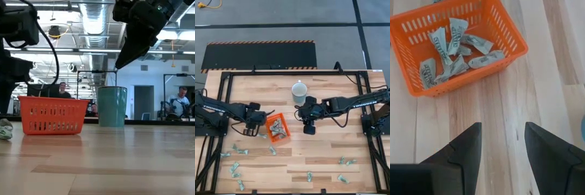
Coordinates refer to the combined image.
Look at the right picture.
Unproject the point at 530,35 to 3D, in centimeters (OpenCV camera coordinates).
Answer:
(7.2, -10.3, 29.7)

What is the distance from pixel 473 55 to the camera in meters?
0.271

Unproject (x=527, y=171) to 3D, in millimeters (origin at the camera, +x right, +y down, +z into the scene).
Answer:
(53, 98, 232)

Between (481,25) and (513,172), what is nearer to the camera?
(513,172)

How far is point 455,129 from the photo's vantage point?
0.787ft

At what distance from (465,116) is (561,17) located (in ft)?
0.804

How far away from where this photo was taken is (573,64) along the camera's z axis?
287mm

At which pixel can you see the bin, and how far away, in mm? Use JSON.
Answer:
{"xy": [455, 46], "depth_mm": 251}

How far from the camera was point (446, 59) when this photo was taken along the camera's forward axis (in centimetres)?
24.7

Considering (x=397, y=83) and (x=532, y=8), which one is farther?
(x=532, y=8)

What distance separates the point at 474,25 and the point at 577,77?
18.5 cm

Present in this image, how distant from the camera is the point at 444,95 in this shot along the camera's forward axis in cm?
25.3

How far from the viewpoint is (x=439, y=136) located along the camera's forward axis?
0.236 m

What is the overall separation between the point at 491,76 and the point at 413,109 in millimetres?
121

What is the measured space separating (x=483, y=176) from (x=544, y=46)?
0.222 metres

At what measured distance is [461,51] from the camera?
26.3cm

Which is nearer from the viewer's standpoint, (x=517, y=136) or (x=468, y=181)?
(x=468, y=181)

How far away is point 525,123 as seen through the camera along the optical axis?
251mm
